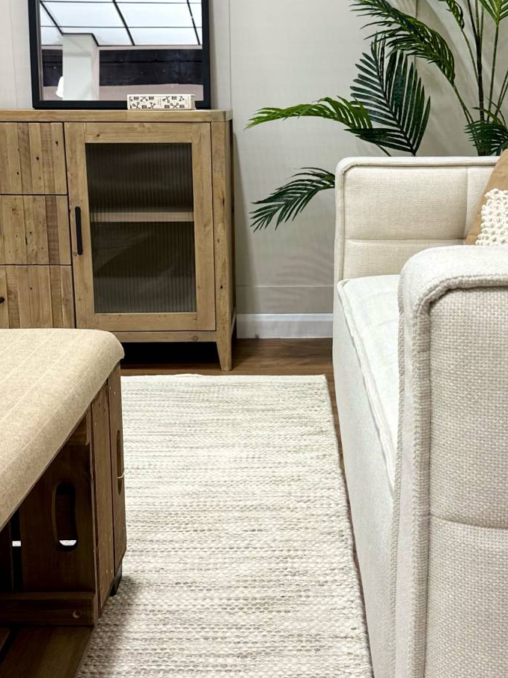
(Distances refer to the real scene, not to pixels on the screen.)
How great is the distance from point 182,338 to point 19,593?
1493mm

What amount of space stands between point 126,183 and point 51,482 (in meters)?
1.56

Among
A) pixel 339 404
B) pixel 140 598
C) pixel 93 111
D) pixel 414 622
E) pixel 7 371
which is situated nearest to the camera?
pixel 414 622

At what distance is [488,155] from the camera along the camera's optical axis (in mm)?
2563

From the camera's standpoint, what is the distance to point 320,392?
103 inches

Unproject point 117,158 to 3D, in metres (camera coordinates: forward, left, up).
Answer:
(2.77, 0.40, 0.53)

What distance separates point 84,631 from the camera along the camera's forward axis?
1.42 metres

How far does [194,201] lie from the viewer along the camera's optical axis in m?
2.79

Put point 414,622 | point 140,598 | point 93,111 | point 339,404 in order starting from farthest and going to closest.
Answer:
1. point 93,111
2. point 339,404
3. point 140,598
4. point 414,622

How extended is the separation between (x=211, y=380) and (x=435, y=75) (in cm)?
127

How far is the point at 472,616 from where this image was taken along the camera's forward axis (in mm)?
808

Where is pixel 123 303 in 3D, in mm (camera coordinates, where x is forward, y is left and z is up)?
(2851, 392, 106)

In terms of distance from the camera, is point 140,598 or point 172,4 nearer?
point 140,598

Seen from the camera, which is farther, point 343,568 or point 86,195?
point 86,195

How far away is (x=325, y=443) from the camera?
87.6 inches

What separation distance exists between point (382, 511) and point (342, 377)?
0.88 metres

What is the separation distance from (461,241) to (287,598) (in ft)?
3.12

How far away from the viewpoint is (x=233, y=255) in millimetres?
3079

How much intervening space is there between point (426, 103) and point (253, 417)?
110 cm

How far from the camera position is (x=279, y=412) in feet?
8.06

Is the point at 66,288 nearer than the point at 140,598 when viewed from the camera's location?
No

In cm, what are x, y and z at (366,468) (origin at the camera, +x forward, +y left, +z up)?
(129, -15, -18)

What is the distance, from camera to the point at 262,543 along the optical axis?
1724 mm
